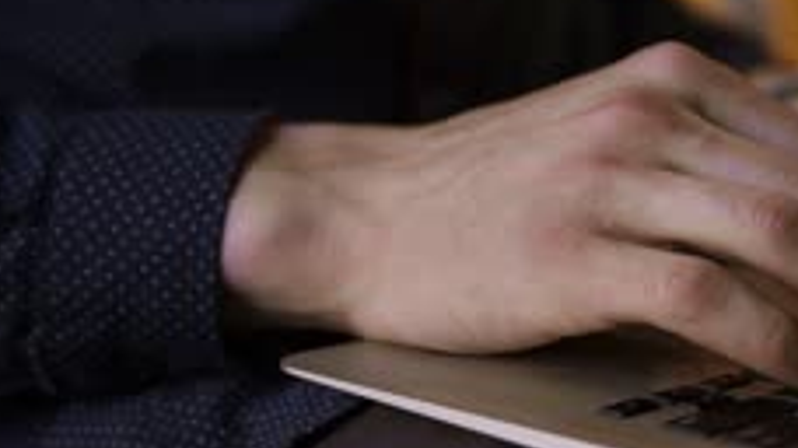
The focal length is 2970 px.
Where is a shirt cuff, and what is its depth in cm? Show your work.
Pixel: (134, 250)
Endpoints: (92, 393), (176, 113)
Span in the image = sqrt((176 - 92)^2 + (393 - 113)^2) = 292 px
Physical span: about 8.4 cm
Distance = focal length * physical span / span in the image = 2970 * 8.4 / 292 = 85.4 cm
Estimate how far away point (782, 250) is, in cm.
77.5
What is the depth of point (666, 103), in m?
0.821
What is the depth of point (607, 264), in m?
0.788
